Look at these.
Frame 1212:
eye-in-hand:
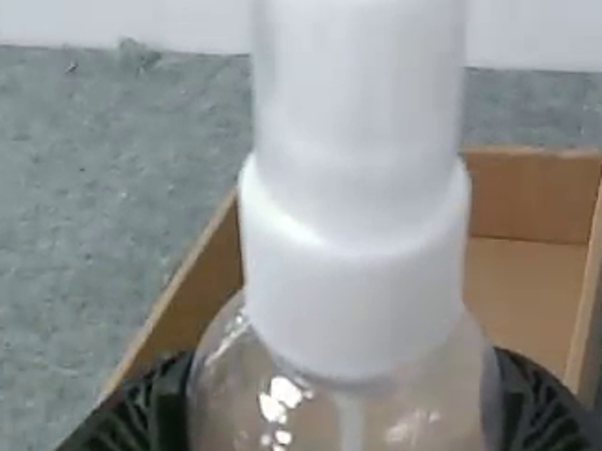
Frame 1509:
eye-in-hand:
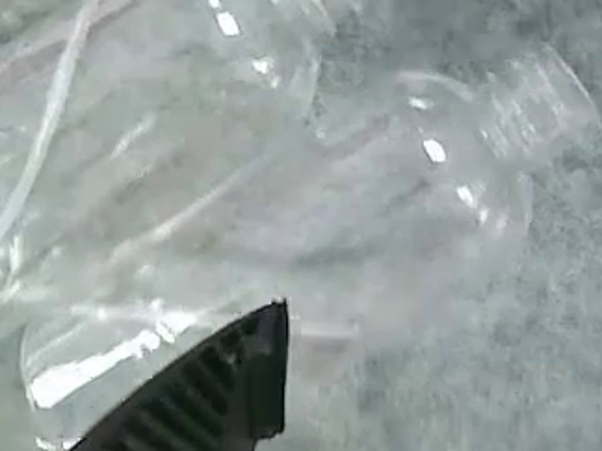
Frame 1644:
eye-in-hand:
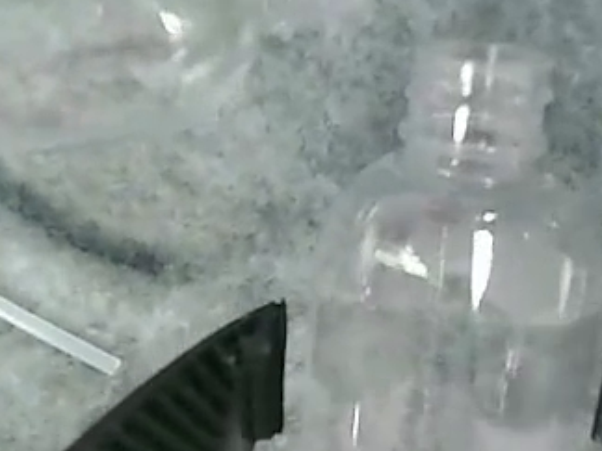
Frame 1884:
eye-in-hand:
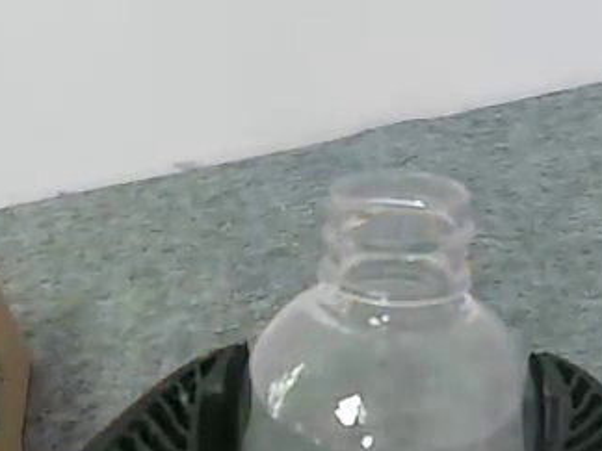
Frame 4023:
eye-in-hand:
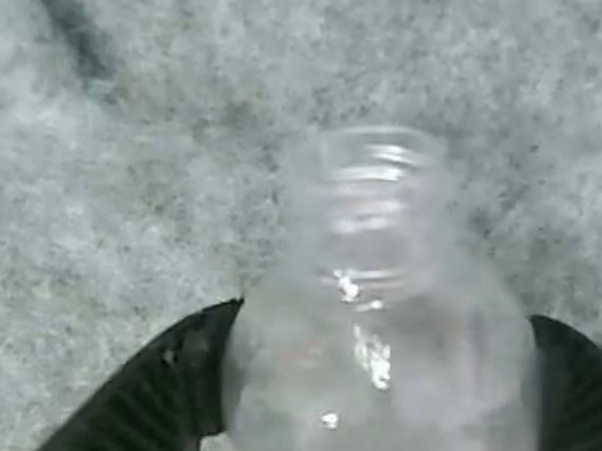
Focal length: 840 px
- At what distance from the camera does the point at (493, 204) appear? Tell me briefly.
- Close to 12.1 centimetres.
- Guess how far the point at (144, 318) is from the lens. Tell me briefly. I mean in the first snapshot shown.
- 38.8 centimetres.
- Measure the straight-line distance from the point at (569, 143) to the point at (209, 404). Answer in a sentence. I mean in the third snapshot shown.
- It comes to 7.0 centimetres.
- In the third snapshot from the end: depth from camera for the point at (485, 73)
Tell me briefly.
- Close to 13.0 centimetres.
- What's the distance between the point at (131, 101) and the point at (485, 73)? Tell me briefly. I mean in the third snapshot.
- Somewhere around 5.7 centimetres.
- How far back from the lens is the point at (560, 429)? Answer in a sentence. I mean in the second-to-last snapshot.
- The depth is 10.6 centimetres.
